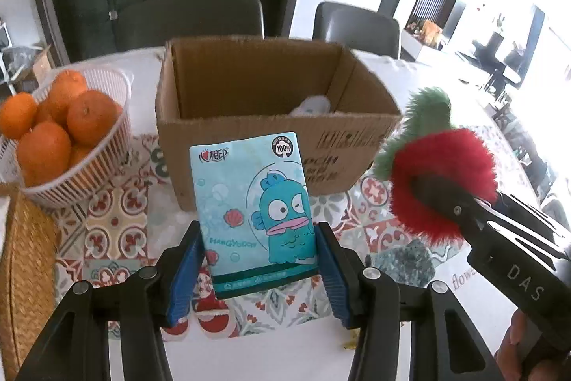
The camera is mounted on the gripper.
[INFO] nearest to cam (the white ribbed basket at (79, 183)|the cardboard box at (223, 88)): The white ribbed basket.
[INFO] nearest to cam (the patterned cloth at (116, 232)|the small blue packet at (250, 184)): The small blue packet.
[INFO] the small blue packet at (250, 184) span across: 1.9 inches.
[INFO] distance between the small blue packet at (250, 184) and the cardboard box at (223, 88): 9.5 inches.
